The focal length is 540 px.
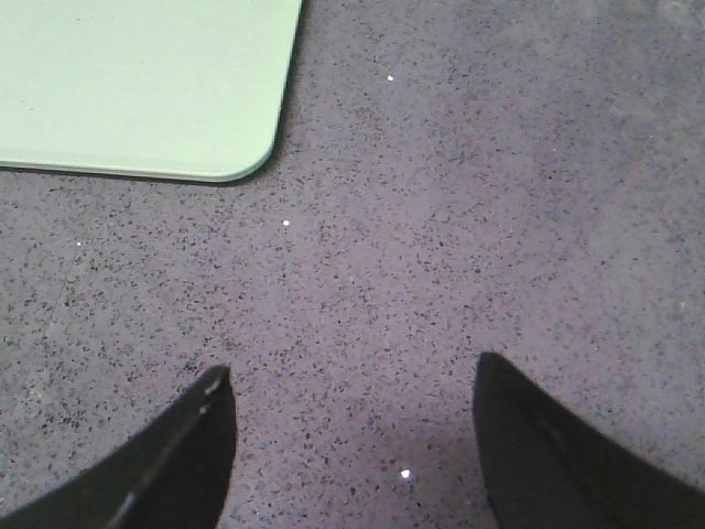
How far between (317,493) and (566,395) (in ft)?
0.438

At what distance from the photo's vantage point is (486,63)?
1.323ft

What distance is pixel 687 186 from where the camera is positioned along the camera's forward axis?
345 millimetres

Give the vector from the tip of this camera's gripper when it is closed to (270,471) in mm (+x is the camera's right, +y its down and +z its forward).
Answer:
(-41, 73, 144)

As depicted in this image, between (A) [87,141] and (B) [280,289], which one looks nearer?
(B) [280,289]

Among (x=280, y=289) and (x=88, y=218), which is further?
(x=88, y=218)

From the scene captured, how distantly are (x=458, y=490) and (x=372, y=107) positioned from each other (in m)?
0.250

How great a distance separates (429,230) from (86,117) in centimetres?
24.5

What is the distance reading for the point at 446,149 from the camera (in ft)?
1.187

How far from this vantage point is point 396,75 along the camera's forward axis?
398 millimetres

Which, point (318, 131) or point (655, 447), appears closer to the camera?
point (655, 447)

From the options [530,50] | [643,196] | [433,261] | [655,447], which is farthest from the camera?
[530,50]

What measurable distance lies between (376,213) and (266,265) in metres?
0.075

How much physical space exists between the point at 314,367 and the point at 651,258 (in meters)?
0.205

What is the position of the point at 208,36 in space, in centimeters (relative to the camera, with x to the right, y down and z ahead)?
(-10.7, -16.3, 41.5)

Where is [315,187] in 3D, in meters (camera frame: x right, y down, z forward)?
(-0.021, -0.041, 0.346)

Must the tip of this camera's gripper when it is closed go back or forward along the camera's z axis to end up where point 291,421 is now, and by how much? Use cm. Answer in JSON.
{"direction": "forward", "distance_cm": 15.5}

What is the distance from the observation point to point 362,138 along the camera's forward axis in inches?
14.46

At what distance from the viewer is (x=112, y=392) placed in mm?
280

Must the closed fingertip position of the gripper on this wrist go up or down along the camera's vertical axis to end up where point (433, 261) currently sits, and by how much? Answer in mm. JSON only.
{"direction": "up", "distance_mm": 26}

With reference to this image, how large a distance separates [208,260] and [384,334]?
0.368 feet

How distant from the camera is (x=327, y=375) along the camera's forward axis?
0.284m

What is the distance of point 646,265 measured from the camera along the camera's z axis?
0.316 meters

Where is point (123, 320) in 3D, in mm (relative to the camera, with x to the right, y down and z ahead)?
(-124, 38, 301)

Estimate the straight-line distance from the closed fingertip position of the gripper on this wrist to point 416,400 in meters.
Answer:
0.169

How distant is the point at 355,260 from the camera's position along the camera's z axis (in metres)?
0.318

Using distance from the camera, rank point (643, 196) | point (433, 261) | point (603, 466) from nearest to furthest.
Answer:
point (603, 466), point (433, 261), point (643, 196)
